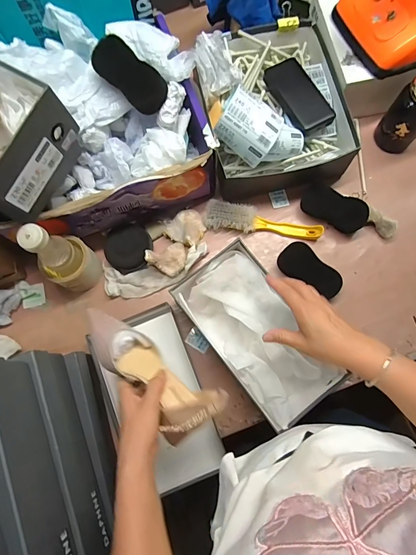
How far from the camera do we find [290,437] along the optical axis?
1.504ft

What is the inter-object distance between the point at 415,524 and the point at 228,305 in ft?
1.230

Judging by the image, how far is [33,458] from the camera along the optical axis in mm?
375

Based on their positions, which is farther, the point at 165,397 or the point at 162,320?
the point at 162,320

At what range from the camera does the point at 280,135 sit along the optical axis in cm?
60.5

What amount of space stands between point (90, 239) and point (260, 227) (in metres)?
0.344

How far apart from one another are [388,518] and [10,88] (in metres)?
0.628

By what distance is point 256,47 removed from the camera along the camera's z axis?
69.8 centimetres

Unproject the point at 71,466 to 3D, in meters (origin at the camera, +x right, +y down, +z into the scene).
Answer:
(-0.183, 0.253, 0.436)

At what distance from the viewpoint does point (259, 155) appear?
0.607 metres

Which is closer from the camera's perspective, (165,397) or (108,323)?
(165,397)

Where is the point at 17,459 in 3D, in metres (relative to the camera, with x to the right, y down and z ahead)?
(-0.203, 0.195, 0.350)

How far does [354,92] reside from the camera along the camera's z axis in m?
0.740

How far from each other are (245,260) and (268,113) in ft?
0.845

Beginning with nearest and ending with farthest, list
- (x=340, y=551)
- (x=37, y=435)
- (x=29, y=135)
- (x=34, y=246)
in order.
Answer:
(x=340, y=551) < (x=37, y=435) < (x=29, y=135) < (x=34, y=246)

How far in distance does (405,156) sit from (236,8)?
455 millimetres

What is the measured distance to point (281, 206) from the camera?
2.266 feet

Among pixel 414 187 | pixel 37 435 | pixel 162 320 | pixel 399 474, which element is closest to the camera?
pixel 399 474

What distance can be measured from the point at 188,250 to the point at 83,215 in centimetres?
19.9

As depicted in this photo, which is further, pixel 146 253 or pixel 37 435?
pixel 146 253

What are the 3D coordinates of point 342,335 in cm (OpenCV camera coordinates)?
(16.3, 7.1, 40.0)

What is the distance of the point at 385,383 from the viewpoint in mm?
378

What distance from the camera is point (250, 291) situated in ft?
1.854
